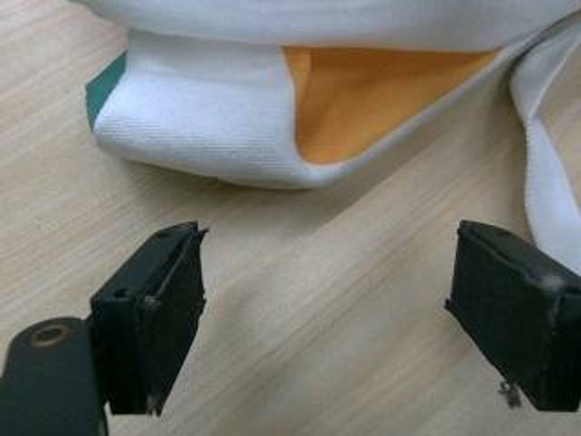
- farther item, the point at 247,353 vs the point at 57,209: The point at 57,209.
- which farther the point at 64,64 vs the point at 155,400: The point at 64,64.
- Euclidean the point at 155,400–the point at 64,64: 153 mm.
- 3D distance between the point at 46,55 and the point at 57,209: 77 mm.
